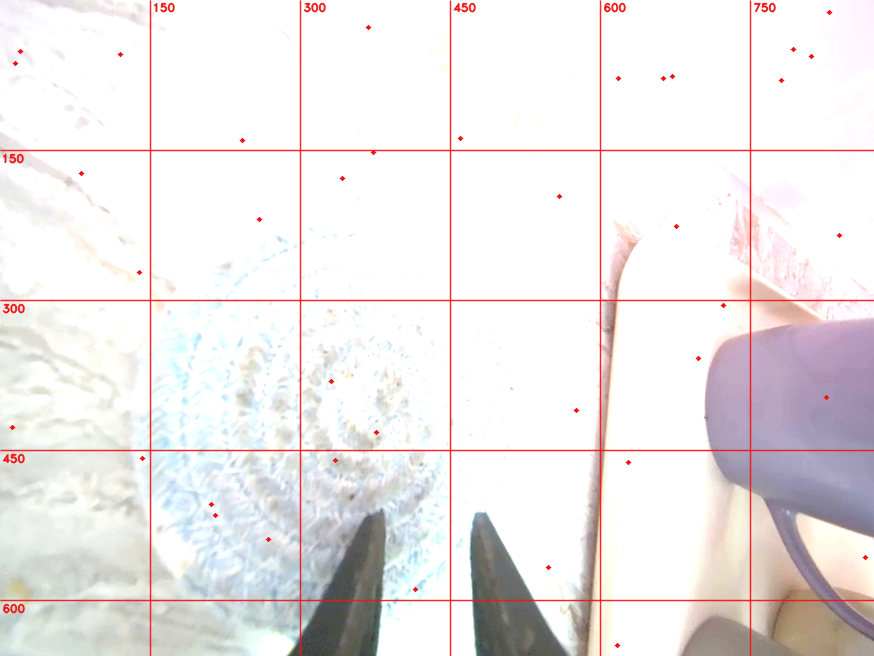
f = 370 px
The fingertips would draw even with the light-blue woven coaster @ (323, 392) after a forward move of 1.6 centimetres.
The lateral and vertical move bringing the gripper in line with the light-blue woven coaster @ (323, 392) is 2.6 centimetres to the left and 3.0 centimetres up.
